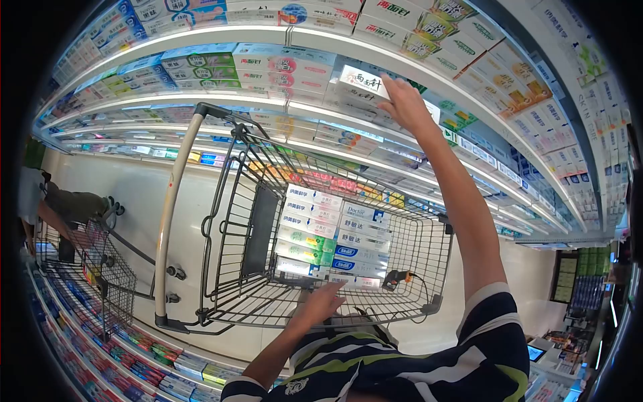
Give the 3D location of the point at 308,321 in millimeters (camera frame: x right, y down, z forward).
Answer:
(-54, 237, 417)

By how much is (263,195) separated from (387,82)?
463 mm

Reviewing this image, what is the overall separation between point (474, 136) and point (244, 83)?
2.469 feet

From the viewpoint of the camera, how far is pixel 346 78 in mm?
319

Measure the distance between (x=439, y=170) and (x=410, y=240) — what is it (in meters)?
0.685

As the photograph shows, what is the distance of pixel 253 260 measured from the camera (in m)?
0.601

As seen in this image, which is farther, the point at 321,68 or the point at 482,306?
the point at 321,68

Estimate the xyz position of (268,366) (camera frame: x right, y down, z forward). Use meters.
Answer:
(-0.133, 0.317, 0.331)

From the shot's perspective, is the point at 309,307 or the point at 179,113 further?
the point at 179,113

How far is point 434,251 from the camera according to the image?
0.736 metres

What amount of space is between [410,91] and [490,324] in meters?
0.390

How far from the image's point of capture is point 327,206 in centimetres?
82.6

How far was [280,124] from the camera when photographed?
0.644 m

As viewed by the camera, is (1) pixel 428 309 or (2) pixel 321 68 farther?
(1) pixel 428 309

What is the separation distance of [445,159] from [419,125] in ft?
0.241

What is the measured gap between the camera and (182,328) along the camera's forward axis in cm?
31.8

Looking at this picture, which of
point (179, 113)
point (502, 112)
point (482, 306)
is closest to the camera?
point (482, 306)

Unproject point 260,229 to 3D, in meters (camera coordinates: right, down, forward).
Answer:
(-0.229, 0.044, 0.637)

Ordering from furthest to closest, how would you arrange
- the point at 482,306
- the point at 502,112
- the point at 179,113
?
the point at 179,113 > the point at 502,112 > the point at 482,306

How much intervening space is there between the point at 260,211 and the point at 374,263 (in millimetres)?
528

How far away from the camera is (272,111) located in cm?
56.3

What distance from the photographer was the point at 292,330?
0.395 m

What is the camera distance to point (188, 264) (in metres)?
1.304
